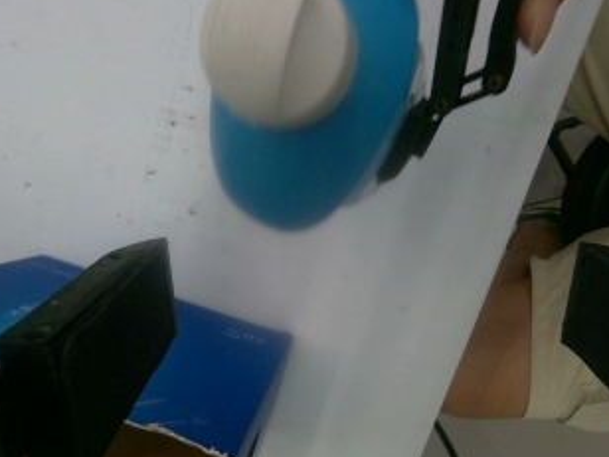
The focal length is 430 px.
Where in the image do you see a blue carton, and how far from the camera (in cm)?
(202, 337), 33.6 cm

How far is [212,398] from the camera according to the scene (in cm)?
26.6

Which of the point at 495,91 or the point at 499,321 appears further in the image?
the point at 499,321

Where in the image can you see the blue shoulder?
[321,149]

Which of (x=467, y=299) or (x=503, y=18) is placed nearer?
(x=503, y=18)

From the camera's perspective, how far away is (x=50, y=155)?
0.388m

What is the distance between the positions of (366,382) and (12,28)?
0.434 metres

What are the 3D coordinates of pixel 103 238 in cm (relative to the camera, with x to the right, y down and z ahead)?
(-18.0, 0.9, 39.1)

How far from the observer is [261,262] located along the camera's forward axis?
37.2 cm

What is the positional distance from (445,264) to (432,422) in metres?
0.143

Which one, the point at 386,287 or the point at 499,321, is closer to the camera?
the point at 386,287

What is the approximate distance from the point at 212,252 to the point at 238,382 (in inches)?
4.98

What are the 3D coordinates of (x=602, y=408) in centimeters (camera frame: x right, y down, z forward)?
(30.0, 18.2, 41.6)

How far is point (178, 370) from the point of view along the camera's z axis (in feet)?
0.936

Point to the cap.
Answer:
(281, 52)

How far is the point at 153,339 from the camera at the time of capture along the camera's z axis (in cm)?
9.0

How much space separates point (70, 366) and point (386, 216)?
0.307m

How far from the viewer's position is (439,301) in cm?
35.5

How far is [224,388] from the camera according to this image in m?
0.278

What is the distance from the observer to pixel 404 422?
0.375 metres
